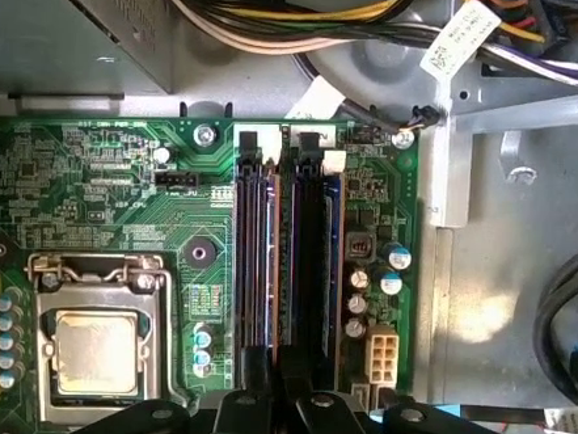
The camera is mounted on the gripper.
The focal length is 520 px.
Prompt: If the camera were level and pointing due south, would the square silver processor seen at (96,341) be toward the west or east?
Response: east

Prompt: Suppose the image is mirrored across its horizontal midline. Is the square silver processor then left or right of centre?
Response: left

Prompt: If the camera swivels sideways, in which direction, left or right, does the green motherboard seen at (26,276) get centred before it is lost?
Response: left

